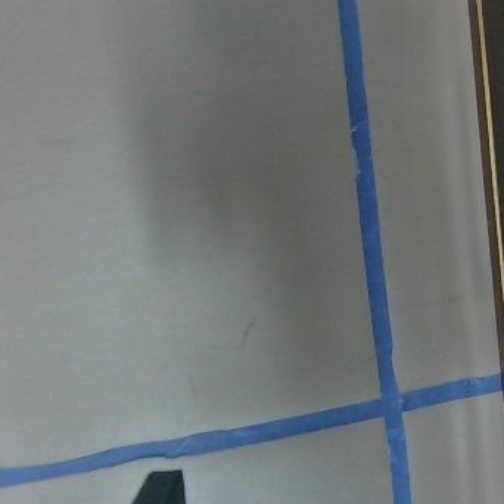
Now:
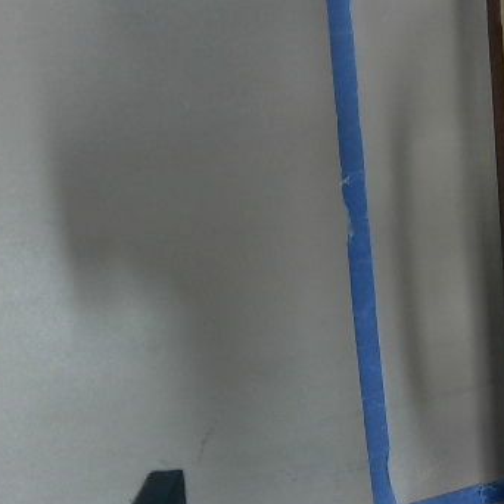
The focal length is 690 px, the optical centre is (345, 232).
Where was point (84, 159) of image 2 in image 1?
[154, 114]
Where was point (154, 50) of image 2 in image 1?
[204, 31]
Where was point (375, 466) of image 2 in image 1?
[381, 359]
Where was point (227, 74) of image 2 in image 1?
[260, 47]
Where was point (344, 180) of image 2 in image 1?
[352, 129]
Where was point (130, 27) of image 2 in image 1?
[186, 13]
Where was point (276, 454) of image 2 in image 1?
[301, 346]
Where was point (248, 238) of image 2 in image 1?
[277, 174]
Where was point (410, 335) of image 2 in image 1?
[407, 254]
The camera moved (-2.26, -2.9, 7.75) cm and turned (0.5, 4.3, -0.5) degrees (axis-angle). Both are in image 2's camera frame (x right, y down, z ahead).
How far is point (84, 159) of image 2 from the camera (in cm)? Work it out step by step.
Match in image 1: (154, 114)
Lens distortion: small
Corrected for the turn = (154, 114) rotated by (-0.5, -4.3, 0.5) degrees = (98, 116)
Shift in y = 116 - 159 = -43 px
Pixels from centre = 116 - 232 = -116 px
Depth = (focal length * move down - pixels from centre * move ahead) / shift = (690 * (-2.9) - (-116) * 7.75) / (-43) = (-2001 - (-899)) / (-43) = -1102 / (-43) = 25.6 cm
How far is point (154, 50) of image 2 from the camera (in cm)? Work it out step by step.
Match in image 1: (204, 31)
Lens distortion: small
Corrected for the turn = (204, 31) rotated by (-0.5, -4.3, 0.5) degrees = (151, 32)
Shift in y = 32 - 50 = -18 px
Pixels from centre = 32 - 232 = -200 px
Depth = (focal length * move down - pixels from centre * move ahead) / shift = (690 * (-2.9) - (-200) * 7.75) / (-18) = (-2001 - (-1550)) / (-18) = -451 / (-18) = 25.1 cm
